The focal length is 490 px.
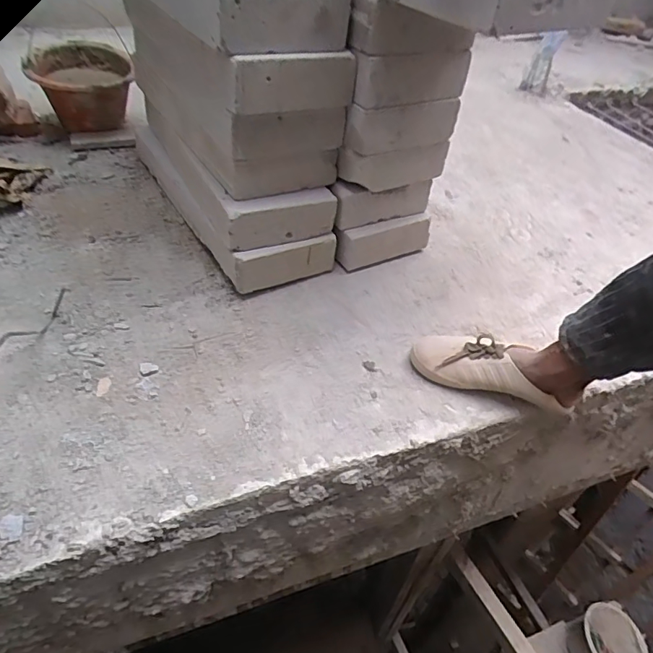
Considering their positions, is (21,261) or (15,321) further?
(21,261)

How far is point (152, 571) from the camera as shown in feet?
2.267

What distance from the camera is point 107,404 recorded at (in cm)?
73.1

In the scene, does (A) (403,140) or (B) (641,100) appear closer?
(A) (403,140)

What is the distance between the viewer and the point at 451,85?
830mm

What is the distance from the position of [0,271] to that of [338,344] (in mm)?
647

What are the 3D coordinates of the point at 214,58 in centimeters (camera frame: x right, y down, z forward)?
(-15.4, -36.9, 68.0)

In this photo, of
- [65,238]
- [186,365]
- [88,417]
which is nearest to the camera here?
[88,417]

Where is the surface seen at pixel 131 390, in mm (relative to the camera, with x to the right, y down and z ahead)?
(-297, 97, 752)

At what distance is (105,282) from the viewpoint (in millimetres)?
920

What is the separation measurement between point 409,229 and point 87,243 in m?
0.655

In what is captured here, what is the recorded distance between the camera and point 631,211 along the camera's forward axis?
1301mm

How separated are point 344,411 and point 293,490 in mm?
139

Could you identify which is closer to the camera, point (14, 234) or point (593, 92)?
point (14, 234)

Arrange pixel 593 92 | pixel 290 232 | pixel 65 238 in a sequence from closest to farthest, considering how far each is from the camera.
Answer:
pixel 290 232, pixel 65 238, pixel 593 92

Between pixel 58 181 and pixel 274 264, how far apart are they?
0.664 meters

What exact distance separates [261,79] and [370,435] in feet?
1.764

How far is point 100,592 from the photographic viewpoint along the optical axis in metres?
0.676

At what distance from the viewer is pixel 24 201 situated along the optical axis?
1.095m

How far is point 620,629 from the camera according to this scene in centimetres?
200.7

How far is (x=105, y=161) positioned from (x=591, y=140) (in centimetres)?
152.8

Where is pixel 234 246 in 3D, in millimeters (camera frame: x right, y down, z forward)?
(-160, -138, 856)

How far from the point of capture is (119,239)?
1015mm
